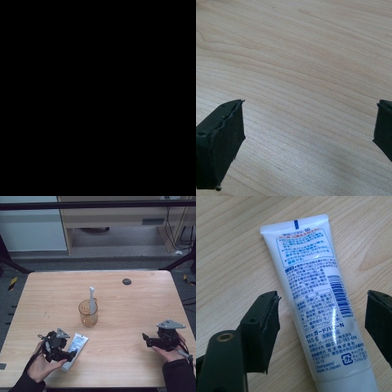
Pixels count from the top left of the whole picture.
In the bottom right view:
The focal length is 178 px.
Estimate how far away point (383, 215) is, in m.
0.173
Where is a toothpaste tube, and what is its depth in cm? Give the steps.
Pixel: (316, 297)
Opposite edges: (293, 316), (348, 300)
Span in pixels = √((348 - 293)² + (316 - 300)²) = 57 px
Physical span ≈ 4.0 cm
Depth = focal length × physical span / span in pixels = 178 × 4.0 / 57 = 12.5 cm
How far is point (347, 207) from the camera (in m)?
0.173
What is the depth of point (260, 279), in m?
0.153
